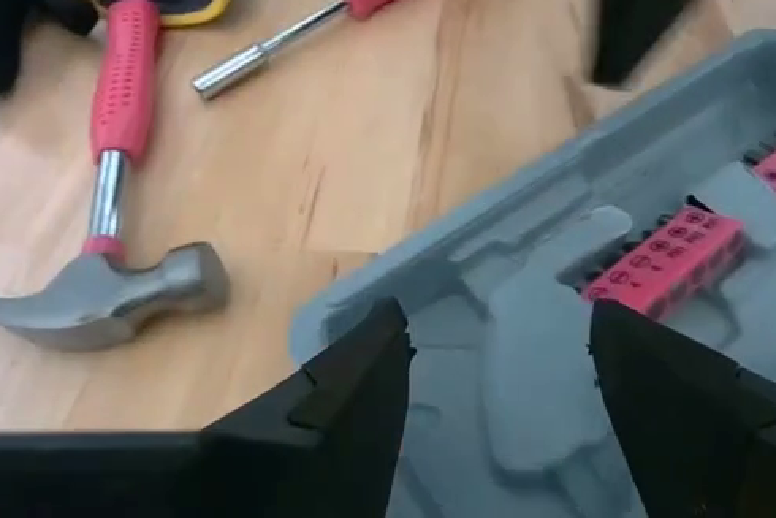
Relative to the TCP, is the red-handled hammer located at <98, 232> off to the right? No
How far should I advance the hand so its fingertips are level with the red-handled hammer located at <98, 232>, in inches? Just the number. 2.7
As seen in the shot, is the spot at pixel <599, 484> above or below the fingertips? Below
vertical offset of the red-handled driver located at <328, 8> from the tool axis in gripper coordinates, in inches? 3.0 up
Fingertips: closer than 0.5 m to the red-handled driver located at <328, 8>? Yes
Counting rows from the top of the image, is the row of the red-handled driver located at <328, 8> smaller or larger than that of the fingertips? Smaller
